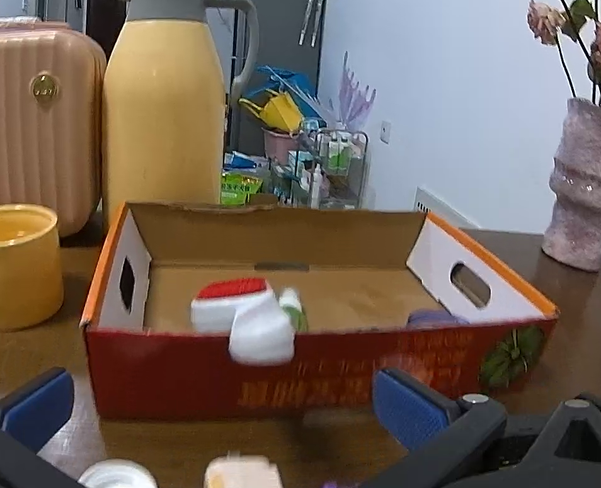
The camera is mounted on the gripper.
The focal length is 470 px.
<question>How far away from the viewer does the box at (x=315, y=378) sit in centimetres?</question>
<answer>27.6 cm.</answer>
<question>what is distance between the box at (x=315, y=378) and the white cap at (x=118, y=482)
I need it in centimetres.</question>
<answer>12.9 cm.</answer>
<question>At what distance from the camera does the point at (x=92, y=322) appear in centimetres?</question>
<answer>23.7 cm.</answer>
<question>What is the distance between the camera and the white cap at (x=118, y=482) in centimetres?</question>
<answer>20.2 cm.</answer>
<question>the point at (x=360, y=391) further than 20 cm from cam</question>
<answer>Yes.</answer>
